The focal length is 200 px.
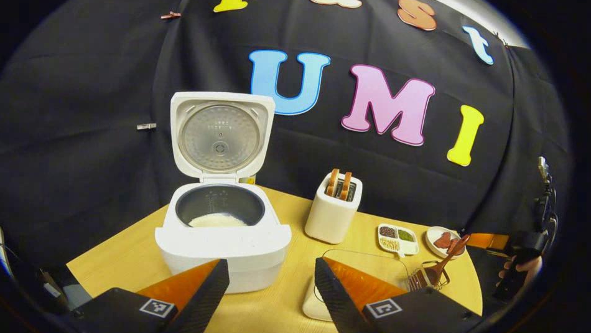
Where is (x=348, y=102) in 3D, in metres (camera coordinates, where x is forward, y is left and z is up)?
(0.703, -0.207, 0.274)

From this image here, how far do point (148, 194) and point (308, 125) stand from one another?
3.008ft

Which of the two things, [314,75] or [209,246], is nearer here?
[209,246]

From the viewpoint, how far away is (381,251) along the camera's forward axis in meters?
0.528

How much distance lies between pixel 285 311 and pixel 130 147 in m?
0.969

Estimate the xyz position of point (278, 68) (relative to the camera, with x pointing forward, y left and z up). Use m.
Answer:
(0.712, 0.057, 0.450)

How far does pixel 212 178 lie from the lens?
0.494 meters

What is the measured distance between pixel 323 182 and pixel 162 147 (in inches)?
31.69

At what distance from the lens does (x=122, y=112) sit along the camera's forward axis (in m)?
0.606

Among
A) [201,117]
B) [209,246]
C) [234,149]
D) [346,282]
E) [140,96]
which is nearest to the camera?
[346,282]

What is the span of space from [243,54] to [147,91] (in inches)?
20.12

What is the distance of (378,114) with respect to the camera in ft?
2.261

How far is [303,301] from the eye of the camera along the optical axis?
33.6cm

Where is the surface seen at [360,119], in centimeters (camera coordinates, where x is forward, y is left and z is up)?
(71.2, -25.0, 20.0)

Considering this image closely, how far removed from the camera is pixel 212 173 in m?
0.492

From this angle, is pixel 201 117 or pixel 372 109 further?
pixel 372 109

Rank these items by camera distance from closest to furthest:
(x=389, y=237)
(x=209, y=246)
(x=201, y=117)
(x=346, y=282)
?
(x=346, y=282) < (x=209, y=246) < (x=201, y=117) < (x=389, y=237)

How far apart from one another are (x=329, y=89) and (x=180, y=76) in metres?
0.696

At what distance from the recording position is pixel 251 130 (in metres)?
0.468

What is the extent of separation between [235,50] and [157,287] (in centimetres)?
93.6

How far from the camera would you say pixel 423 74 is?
0.574 metres

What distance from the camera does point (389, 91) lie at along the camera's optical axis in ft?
2.139
